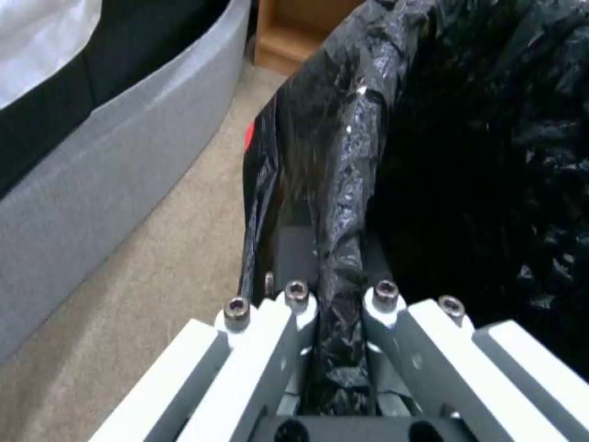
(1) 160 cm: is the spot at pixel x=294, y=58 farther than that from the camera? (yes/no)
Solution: No.
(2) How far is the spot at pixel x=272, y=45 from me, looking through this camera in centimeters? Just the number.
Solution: 104.0
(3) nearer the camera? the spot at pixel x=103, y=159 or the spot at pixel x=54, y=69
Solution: spot at pixel x=54, y=69
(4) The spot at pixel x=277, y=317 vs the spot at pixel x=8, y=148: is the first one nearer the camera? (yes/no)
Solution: Yes.
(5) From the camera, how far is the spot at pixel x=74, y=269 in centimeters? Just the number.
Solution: 45.8
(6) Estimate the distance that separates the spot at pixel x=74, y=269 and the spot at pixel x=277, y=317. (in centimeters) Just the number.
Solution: 50.5
